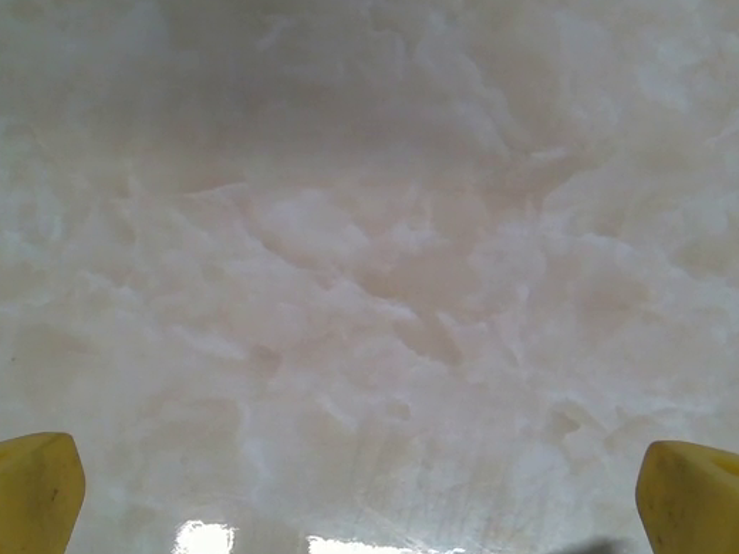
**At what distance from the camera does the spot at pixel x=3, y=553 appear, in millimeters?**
75 mm.

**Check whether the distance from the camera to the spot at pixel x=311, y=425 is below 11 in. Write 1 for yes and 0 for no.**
1

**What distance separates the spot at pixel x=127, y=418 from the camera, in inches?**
8.4 in.

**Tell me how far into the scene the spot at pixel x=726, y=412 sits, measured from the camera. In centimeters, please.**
23.4 cm.

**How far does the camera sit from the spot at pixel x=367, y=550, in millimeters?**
222 mm.

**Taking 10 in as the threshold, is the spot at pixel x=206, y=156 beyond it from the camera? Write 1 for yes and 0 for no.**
0

